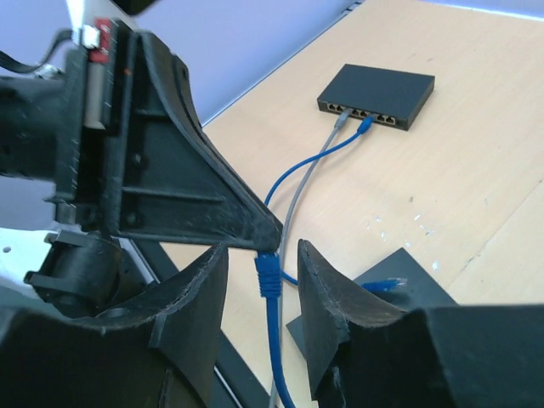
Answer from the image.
What depth would a depth sensor at the camera report for the point at column 338, row 252? Tell me briefly.
Answer: 420 mm from the camera.
How far does the point at column 338, row 252 sit from the point at column 80, row 103? Answer in a sentence.
Answer: That's roughly 335 mm.
I want to know how far the point at column 444, row 121 is from the point at column 516, row 51. Answer in a sentence.
Answer: My estimate is 182 mm.
What depth does the camera see the point at column 80, row 103 at? Answer in a sentence.
Answer: I'd estimate 149 mm.
What's the distance from my viewpoint to the point at column 444, row 121? Tell me briefly.
Answer: Looks like 486 mm.
Estimate how far the point at column 295, row 271 lies from the point at column 376, row 171 in the physical scene. Tell me briefly.
Answer: roughly 183 mm
Farther one, the point at column 295, row 271 or the point at column 516, row 51? Tell me briefly.
Answer: Looks like the point at column 516, row 51.
